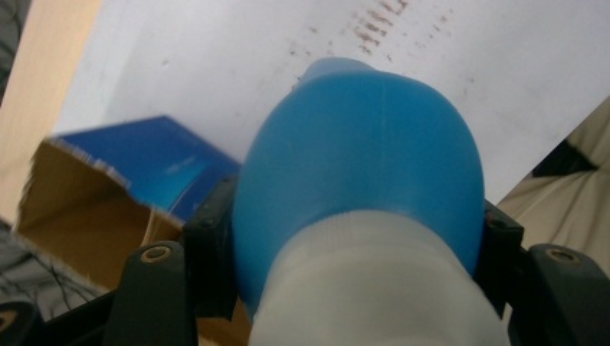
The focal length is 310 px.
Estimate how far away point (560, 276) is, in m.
0.06
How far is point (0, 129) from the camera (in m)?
0.40
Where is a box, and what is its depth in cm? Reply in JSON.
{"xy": [124, 176], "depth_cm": 24.5}
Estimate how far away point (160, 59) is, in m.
0.36
